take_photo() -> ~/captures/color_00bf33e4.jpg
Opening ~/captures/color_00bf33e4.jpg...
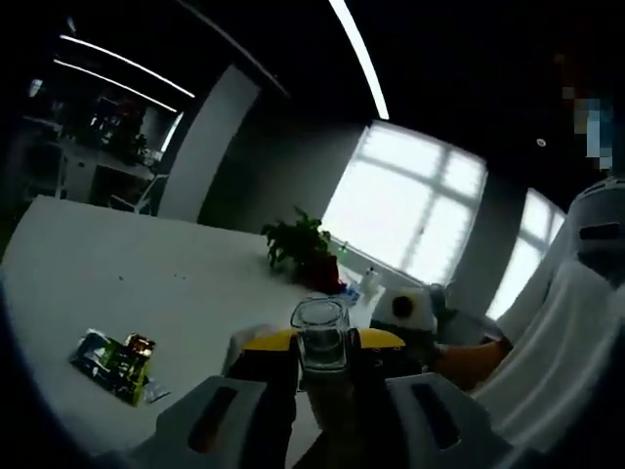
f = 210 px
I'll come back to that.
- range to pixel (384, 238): 7.9 ft
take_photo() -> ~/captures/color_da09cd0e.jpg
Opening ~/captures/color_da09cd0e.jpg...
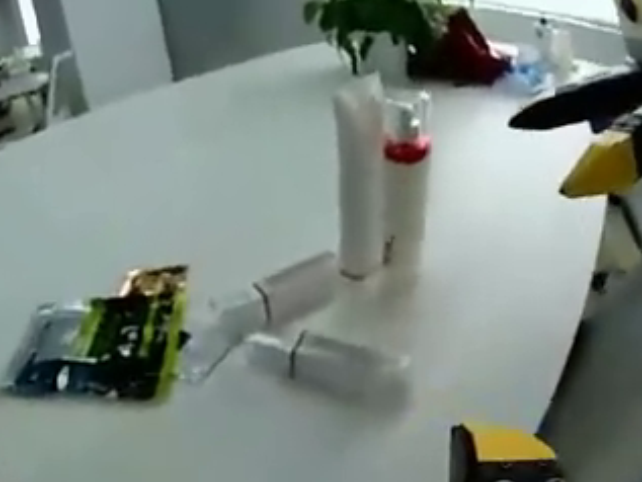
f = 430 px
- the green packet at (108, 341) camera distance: 1.1 ft
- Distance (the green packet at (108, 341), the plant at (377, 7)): 3.0 ft
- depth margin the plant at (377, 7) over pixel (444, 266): 1.6 ft
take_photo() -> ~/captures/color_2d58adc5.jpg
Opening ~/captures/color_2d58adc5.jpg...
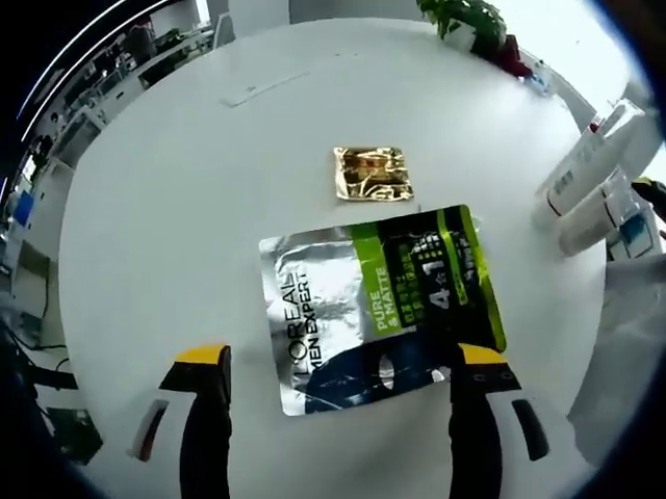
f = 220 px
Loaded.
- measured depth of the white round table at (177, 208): 0.5 ft
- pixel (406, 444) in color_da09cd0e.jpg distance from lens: 0.9 ft
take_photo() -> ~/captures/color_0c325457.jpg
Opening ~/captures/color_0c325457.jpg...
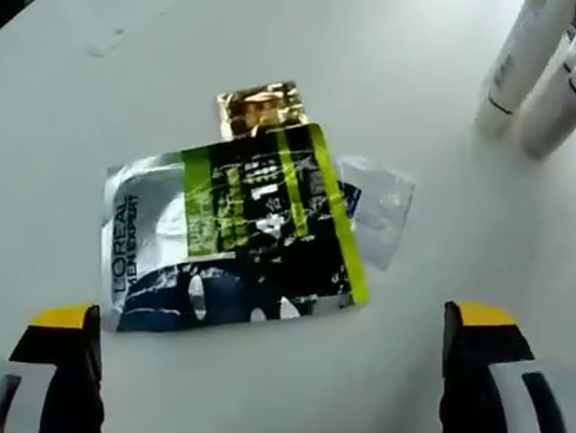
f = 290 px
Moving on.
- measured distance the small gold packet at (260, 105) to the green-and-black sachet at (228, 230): 0.3 ft
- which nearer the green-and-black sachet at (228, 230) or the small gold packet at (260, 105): The green-and-black sachet
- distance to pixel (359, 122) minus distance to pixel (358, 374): 0.2 ft
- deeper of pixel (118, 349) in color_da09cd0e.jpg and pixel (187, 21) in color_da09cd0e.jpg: Pixel (187, 21) in color_da09cd0e.jpg
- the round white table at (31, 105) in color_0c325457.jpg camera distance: 0.7 ft
